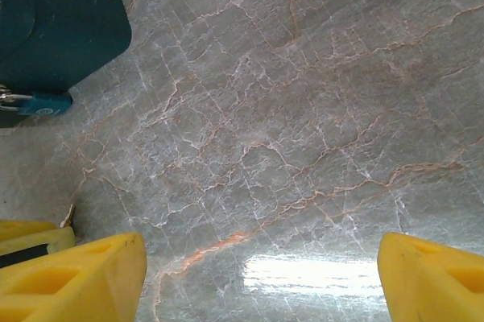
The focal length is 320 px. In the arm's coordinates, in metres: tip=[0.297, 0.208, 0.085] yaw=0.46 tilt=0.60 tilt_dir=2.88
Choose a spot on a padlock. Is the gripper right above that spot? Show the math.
Padlock: at (36, 104)
Where the gripper would land: (325, 192)
Gap right in the picture ≈ -0.189 m
Gap up in the picture ≈ 0.044 m
Picture right, in the arm's axes = (cos(yaw), sin(yaw)) = (cos(0.46), sin(0.46)) = (0.896, 0.444)
Picture up, in the arm's axes = (-sin(yaw), cos(yaw)) = (-0.444, 0.896)
Move = gap right * picture right + gap up * picture up = -0.189 * (0.896, 0.444) + 0.044 * (-0.444, 0.896) = (-0.189, -0.044) m
New position = tip + move = (0.297, 0.208) + (-0.189, -0.044) = (0.108, 0.164) m
Distance to move = sqrt((-0.189)^2 + (-0.044)^2) = 0.194 m
Lined up (within 0.02 m)? 0.194 >= 0.02, so no
